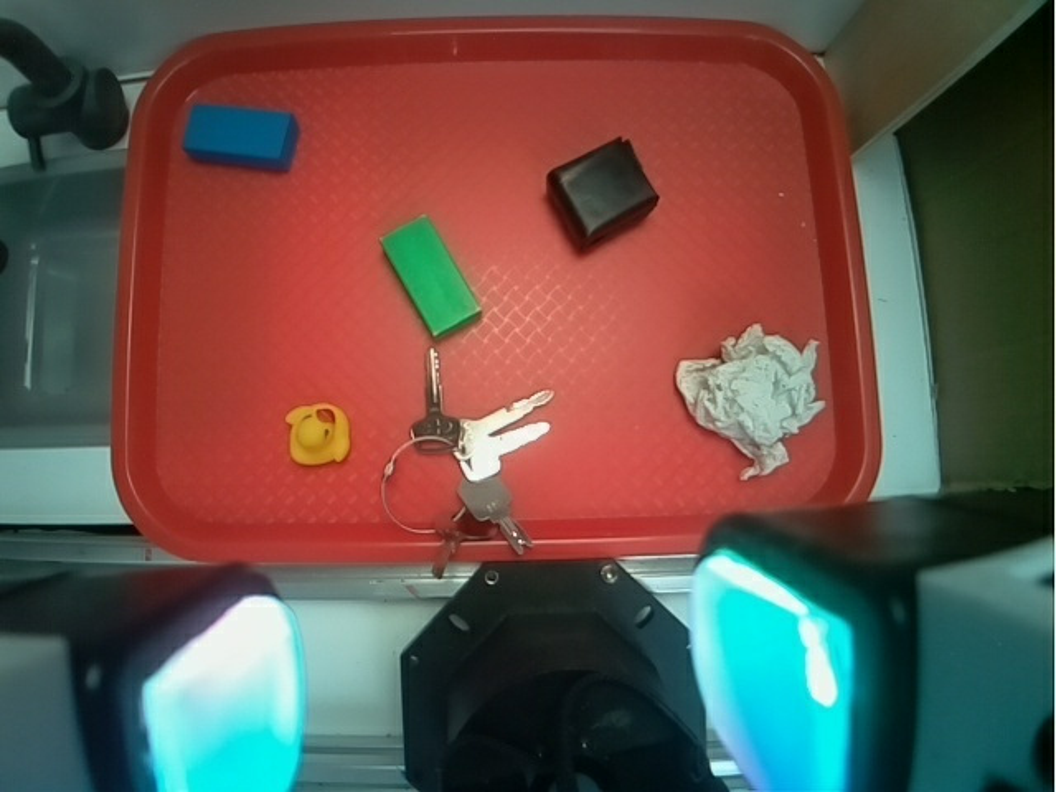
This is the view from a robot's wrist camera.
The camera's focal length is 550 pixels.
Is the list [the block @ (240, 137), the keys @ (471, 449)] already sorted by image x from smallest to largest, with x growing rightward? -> yes
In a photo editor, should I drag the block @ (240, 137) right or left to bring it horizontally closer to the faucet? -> left
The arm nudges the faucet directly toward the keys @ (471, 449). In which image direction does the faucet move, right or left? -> right
